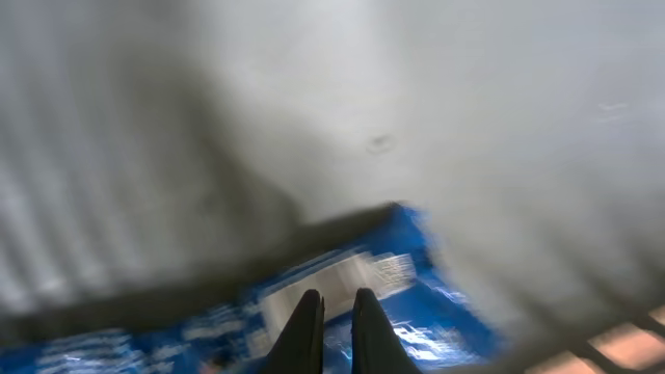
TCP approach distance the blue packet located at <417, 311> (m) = 0.023
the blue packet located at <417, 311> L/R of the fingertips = right
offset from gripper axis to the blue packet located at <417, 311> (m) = 0.032 to the right, 0.026 down
